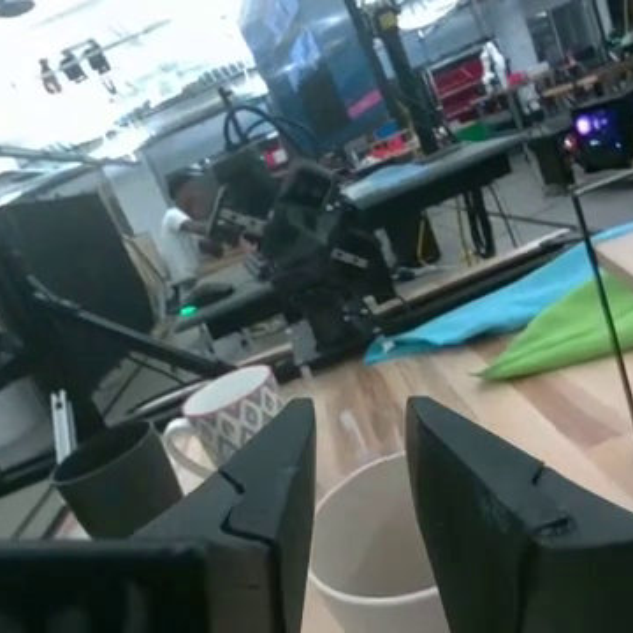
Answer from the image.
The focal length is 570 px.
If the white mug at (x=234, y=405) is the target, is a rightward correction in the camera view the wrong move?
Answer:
Yes
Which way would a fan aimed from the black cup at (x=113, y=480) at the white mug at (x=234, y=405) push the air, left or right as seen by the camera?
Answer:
Right
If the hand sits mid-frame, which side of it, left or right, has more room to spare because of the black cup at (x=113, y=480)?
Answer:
Right
